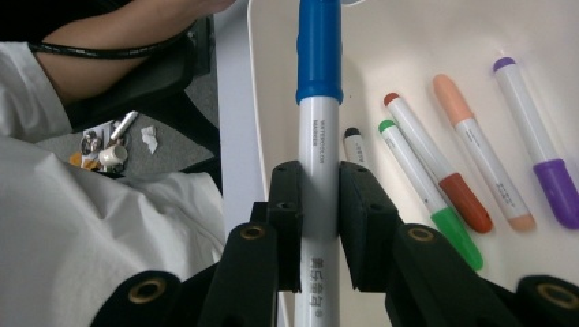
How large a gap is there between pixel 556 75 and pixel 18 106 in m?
0.53

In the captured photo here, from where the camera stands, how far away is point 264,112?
161 millimetres

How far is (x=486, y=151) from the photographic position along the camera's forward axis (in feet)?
0.72

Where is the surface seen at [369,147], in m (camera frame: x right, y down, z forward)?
(0.073, -0.014, 0.270)

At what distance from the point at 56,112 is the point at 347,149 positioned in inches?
14.95

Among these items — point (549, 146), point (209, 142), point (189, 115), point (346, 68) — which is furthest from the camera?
point (209, 142)

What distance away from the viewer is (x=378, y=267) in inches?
2.91

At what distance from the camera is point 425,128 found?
0.822ft

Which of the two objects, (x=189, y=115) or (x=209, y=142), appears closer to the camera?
(x=189, y=115)

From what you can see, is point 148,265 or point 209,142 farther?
point 209,142

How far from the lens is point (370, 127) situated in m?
0.28

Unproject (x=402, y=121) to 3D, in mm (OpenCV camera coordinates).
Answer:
(97, -35, 253)

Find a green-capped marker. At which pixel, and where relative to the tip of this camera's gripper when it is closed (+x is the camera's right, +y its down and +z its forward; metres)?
(426, 195), offset (0.099, 0.019, 0.120)

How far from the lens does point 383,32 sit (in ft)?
0.80

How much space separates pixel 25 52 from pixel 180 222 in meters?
0.28

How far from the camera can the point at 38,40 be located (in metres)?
0.37

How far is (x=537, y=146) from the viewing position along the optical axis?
8.28 inches

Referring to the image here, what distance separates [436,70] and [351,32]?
0.08 metres
